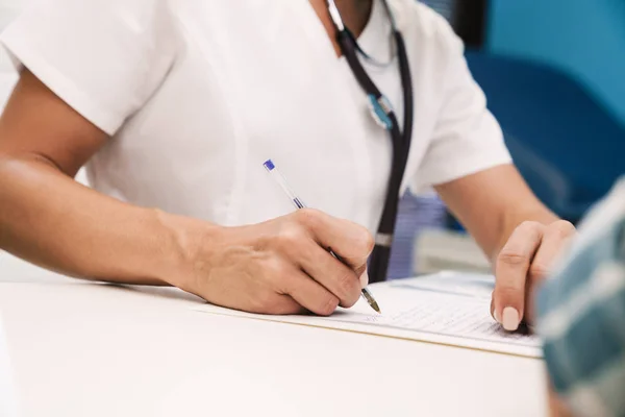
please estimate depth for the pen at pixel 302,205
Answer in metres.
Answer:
About 0.852m
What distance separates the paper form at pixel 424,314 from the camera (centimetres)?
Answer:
About 80.5cm
